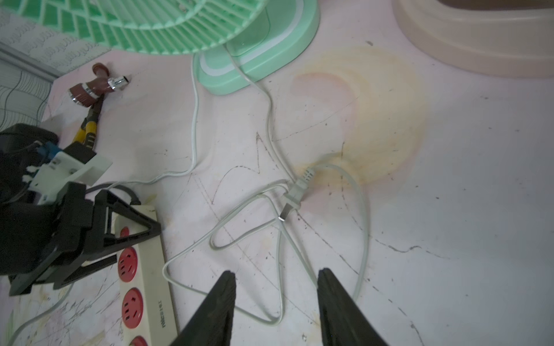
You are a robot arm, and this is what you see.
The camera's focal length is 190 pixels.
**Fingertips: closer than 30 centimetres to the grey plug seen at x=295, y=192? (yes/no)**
yes

